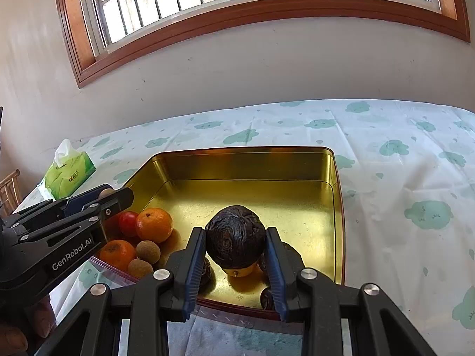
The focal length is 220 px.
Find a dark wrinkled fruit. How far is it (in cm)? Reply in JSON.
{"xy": [236, 234], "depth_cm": 10.6}
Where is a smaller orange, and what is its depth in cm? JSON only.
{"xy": [154, 222], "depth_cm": 21.1}
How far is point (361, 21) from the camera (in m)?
0.397
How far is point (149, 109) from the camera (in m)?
0.730
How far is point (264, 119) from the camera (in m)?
0.444
